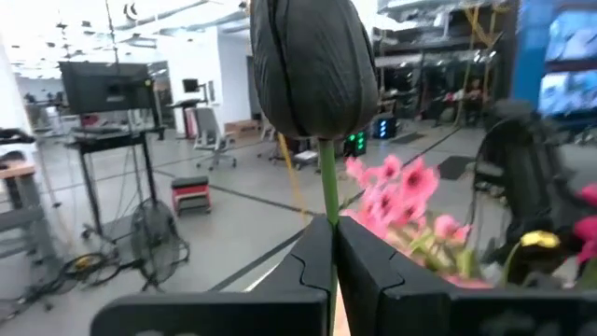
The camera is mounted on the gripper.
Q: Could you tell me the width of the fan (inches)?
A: 12.2
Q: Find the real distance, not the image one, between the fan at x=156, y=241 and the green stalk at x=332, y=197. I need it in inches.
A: 85.9
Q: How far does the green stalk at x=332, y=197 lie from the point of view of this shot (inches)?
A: 4.0
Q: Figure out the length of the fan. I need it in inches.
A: 21.8
